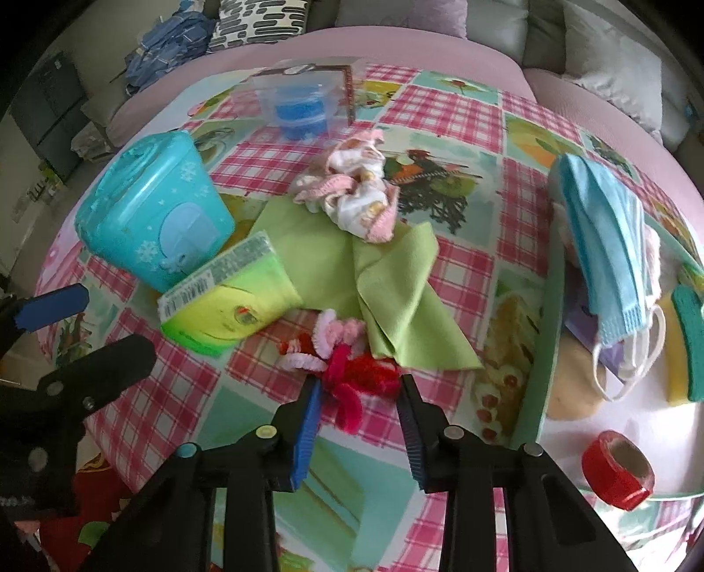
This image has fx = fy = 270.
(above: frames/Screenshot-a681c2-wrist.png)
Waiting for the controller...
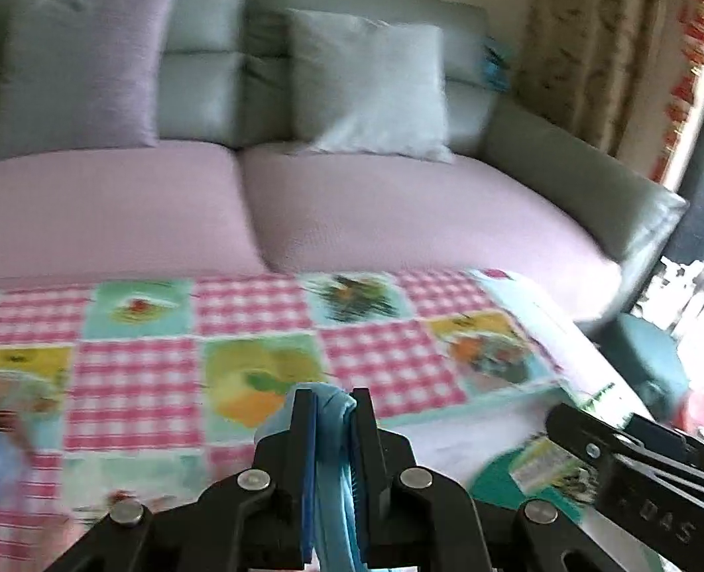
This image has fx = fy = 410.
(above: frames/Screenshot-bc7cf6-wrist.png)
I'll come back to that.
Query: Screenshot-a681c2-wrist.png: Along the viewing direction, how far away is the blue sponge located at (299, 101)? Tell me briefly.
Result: Depth: 16.8 centimetres.
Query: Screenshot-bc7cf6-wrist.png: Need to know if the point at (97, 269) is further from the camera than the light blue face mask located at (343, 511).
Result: yes
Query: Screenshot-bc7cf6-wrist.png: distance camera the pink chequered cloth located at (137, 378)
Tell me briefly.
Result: About 32.0 centimetres.
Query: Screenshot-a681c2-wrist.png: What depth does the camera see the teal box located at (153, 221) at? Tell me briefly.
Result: It's 10.2 centimetres away.
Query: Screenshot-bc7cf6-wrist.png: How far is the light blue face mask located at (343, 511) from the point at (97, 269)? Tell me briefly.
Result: My estimate is 46.2 centimetres.
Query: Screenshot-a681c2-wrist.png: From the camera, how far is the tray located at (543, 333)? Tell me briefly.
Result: 12.2 centimetres.
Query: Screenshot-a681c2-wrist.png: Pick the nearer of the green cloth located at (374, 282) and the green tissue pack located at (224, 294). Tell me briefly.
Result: The green tissue pack.
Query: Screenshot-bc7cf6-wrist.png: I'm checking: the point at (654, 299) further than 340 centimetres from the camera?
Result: no
